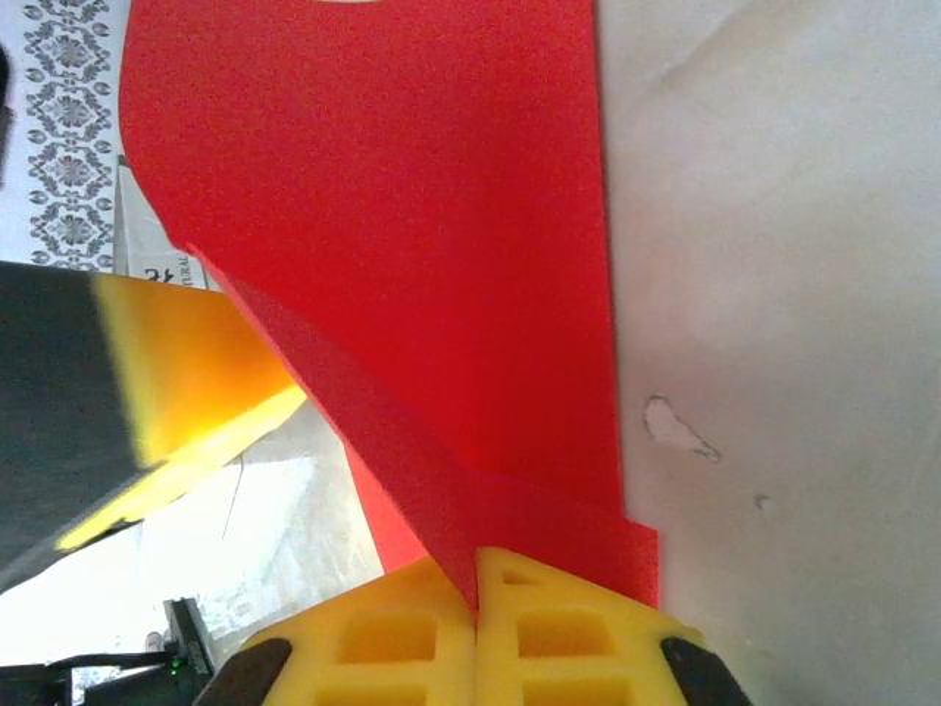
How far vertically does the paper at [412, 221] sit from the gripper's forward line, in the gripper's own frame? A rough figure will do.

up: 2 in

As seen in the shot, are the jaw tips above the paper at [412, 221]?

no

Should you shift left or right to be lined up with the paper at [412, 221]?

left

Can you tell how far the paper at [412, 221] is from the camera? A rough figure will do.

4 in

